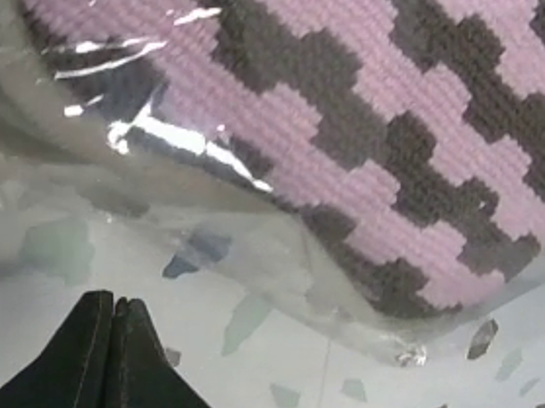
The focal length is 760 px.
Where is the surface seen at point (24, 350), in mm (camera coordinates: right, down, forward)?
(-56, 33, 166)

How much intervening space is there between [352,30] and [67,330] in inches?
2.55

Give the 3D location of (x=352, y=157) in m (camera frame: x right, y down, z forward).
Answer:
(0.013, -0.008, 0.130)

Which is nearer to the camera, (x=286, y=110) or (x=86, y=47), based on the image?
(x=86, y=47)

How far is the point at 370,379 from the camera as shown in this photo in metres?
0.247

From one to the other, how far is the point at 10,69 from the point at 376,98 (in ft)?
0.195

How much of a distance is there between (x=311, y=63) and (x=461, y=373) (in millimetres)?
189

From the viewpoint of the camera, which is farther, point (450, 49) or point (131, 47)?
point (450, 49)

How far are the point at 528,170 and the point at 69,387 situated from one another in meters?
0.100

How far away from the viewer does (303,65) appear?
0.116 metres

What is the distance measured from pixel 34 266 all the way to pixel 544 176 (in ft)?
0.347

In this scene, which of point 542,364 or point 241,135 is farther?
point 542,364

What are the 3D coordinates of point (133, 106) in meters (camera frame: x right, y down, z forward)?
(-0.019, -0.014, 0.105)

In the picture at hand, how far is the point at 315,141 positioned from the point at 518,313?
0.612 feet

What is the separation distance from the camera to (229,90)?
0.111 metres

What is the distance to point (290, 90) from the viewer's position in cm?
11.6

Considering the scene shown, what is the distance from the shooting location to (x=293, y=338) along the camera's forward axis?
21.9 cm

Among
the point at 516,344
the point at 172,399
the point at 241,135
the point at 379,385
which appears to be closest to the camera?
the point at 172,399

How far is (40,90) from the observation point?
0.319ft

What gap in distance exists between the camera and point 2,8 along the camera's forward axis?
9.0 centimetres

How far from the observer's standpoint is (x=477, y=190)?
0.489ft

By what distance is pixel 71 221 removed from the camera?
0.162 metres

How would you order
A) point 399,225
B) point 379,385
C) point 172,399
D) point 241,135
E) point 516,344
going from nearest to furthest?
point 172,399 → point 241,135 → point 399,225 → point 379,385 → point 516,344
